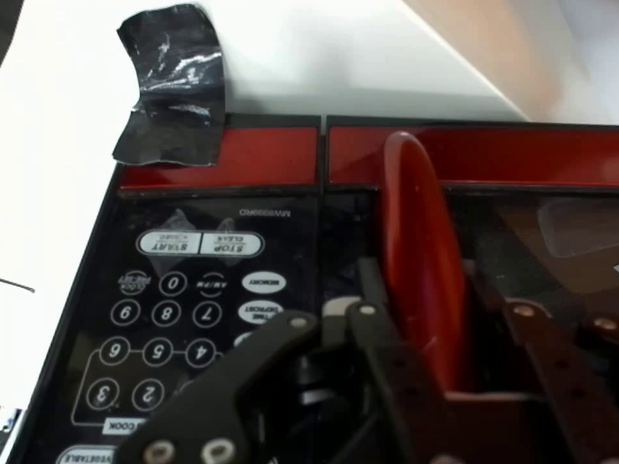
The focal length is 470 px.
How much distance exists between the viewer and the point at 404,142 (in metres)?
0.188

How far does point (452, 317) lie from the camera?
0.459 ft

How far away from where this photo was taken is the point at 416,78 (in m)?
0.245

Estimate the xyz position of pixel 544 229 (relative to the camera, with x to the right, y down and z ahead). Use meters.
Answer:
(0.106, -0.001, 0.207)

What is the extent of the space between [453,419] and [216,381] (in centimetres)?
4.7

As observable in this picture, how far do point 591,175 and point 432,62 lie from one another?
95mm

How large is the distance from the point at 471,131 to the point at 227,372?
0.632ft

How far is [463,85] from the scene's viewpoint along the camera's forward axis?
9.62 inches

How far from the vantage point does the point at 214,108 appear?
0.793ft

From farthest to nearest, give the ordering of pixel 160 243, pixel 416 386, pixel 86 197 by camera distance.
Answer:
pixel 86 197
pixel 160 243
pixel 416 386

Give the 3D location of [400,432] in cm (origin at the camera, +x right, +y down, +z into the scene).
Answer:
(1.5, 3.2, 7.5)

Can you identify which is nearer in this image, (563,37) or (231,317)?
(231,317)

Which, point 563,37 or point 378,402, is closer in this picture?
point 378,402

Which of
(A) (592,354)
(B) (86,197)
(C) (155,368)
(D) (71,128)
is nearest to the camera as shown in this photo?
(A) (592,354)

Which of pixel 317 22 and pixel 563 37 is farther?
pixel 563 37

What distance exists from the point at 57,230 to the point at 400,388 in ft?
1.239

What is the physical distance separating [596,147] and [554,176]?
1.27 inches

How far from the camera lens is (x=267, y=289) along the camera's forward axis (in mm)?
187

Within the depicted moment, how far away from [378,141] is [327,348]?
0.476 ft

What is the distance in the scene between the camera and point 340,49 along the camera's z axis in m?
0.237

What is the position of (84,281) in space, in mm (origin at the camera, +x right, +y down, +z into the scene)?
(-87, 19, 188)

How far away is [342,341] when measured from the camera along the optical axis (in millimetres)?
120

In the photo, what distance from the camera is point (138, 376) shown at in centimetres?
16.8
